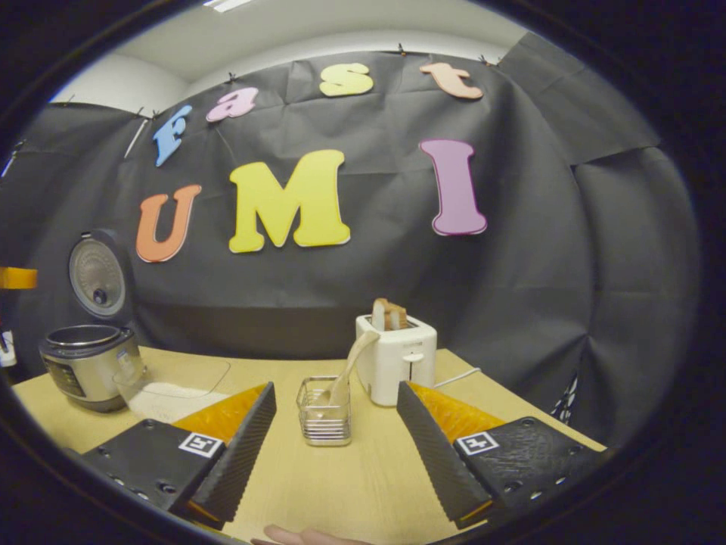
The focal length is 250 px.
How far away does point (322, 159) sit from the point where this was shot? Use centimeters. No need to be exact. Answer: 63
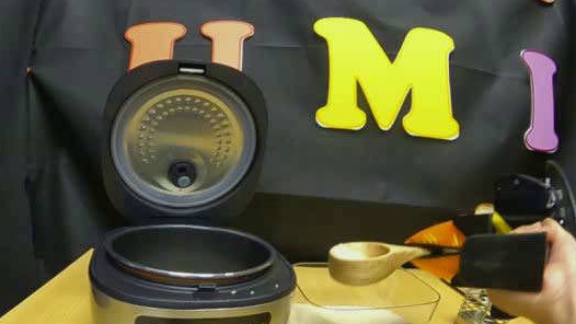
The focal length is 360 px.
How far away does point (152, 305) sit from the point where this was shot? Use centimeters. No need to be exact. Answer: 22
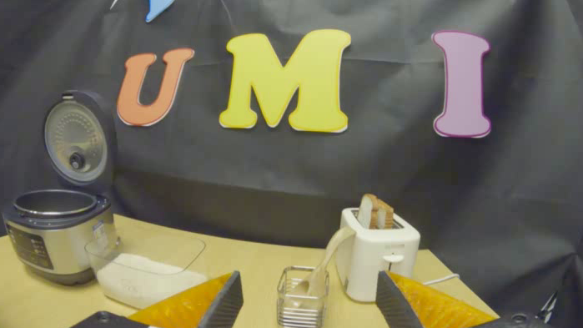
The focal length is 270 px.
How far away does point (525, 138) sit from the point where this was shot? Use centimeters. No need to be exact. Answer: 49
